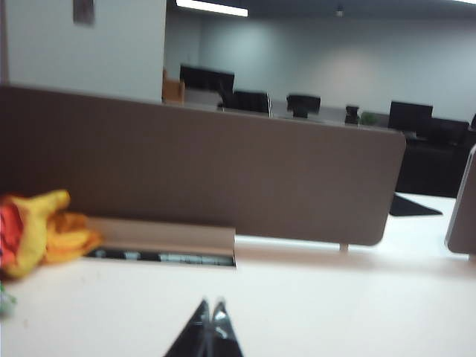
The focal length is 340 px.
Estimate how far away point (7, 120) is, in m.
0.755
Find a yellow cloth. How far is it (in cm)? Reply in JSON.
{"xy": [44, 231], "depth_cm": 71.3}
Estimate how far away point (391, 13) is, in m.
3.965
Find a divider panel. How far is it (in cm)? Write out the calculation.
Pixel: (201, 175)
Edge pixels: (189, 223), (203, 110)
Apparent size = sqrt((203 - 189)^2 + (223 - 110)^2) = 114 px
Actual size ≈ 29.1 cm
Distance from the camera = focal length * actual size / apparent size = 340 * 29.1 / 114 = 86.8 cm
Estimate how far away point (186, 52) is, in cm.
463.2
